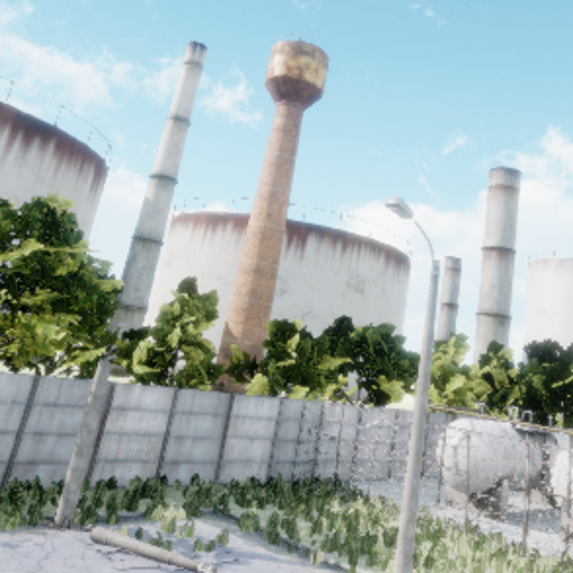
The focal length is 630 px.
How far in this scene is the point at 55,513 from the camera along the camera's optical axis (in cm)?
2201

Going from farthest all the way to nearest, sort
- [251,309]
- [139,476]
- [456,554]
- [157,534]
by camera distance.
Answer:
[251,309]
[139,476]
[456,554]
[157,534]

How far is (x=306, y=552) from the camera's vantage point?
68.8 ft

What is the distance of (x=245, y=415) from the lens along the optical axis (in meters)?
30.6

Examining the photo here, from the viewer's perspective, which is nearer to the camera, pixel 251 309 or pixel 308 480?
pixel 308 480

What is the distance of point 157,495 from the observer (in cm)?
2566

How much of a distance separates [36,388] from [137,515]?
224 inches

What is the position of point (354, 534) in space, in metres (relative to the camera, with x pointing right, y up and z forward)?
(2.47, -7.81, 22.33)

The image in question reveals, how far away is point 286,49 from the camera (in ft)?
241

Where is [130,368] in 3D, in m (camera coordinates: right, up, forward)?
(-7.25, -3.55, 32.92)

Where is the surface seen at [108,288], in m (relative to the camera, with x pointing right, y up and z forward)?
(-6.81, 0.22, 26.39)

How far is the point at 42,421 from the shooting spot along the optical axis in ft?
81.2

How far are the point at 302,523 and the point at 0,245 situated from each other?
1489 centimetres

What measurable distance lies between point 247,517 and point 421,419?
8.22 m

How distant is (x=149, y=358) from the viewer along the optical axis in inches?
1292

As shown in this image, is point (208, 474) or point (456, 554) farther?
point (208, 474)

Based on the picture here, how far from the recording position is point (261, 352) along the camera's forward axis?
72059 millimetres

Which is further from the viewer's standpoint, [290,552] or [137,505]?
[137,505]

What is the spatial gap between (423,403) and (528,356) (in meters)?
30.4

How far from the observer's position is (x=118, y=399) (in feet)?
87.4

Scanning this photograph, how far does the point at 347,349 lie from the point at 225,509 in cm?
1750

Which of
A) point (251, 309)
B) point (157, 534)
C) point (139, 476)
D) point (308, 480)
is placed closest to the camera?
point (157, 534)

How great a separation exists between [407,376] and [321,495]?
14.5m
